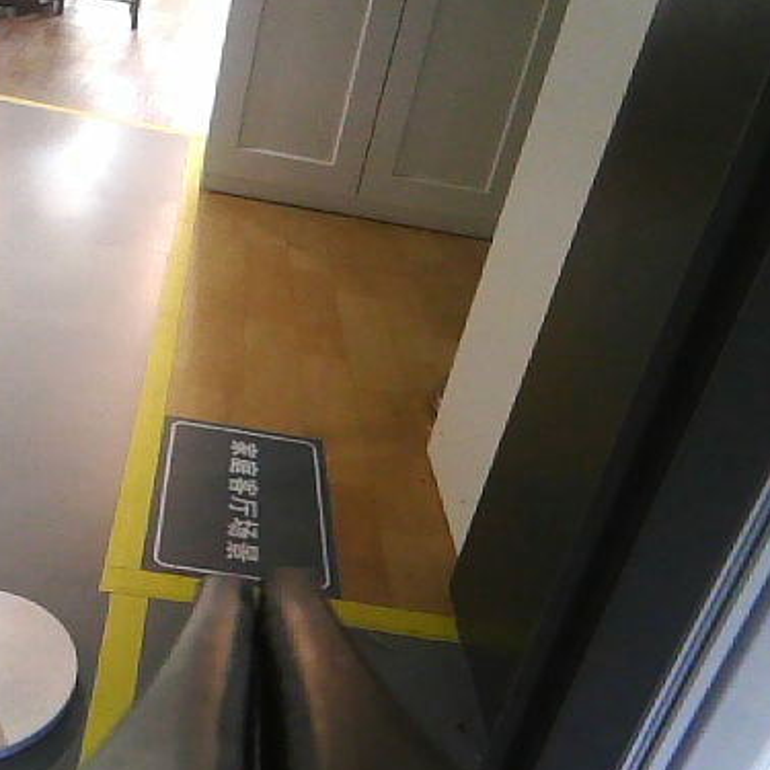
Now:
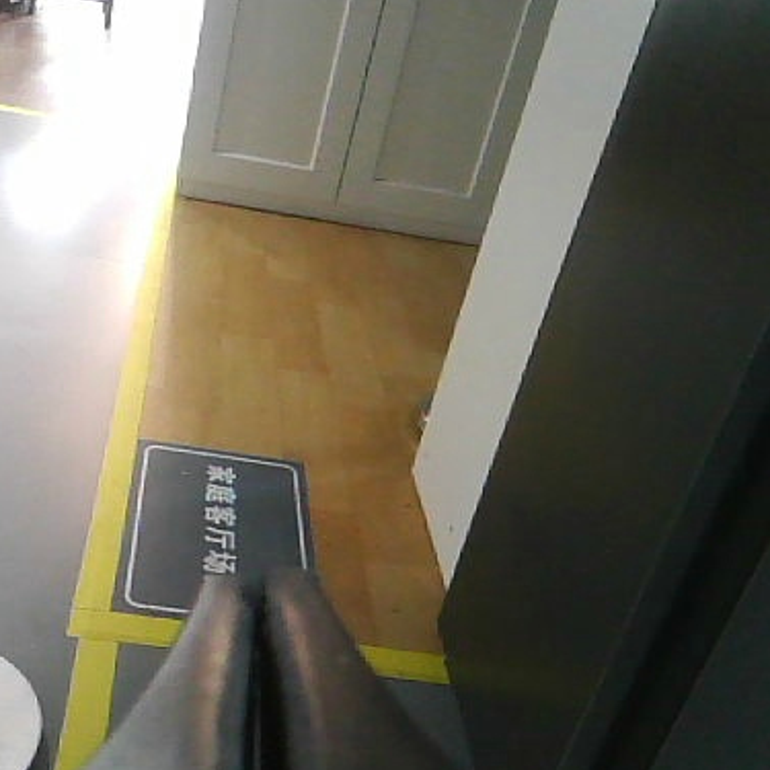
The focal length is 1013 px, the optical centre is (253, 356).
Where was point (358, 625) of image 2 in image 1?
[373, 588]
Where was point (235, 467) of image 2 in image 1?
[257, 442]
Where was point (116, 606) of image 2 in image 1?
[145, 566]
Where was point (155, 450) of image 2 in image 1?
[181, 426]
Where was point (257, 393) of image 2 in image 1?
[279, 375]
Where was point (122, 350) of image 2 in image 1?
[149, 333]
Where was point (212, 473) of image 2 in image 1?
[236, 448]
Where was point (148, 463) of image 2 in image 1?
[175, 437]
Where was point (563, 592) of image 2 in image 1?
[565, 545]
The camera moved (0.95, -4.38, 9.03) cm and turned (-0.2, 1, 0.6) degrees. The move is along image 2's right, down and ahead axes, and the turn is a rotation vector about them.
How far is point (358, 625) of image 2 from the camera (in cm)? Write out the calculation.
Same point in image 1: (373, 588)
Lens distortion: small
Without the rotation = (373, 588) rotated by (0.2, -1, -0.6) degrees = (357, 583)
Disparity in y = 583 - 625 = -42 px
Pixels from centre = 583 - 356 = 227 px
Depth = (focal length × move down - pixels from centre × move ahead) / disparity = (1013 × (-4.38) - 227 × 9.03) / (-42) = (-4436.94 - 2049.81) / (-42) = -6486.75 / (-42) = 154.4 cm
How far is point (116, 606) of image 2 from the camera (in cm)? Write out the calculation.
Same point in image 1: (145, 566)
Lens distortion: small
Without the rotation = (145, 566) rotated by (0.2, -1, -0.6) degrees = (129, 564)
Disparity in y = 564 - 606 = -42 px
Pixels from centre = 564 - 356 = 208 px
Depth = (focal length × move down - pixels from centre × move ahead) / disparity = (1013 × (-4.38) - 208 × 9.03) / (-42) = (-4436.94 - 1878.24) / (-42) = -6315.18 / (-42) = 150.4 cm
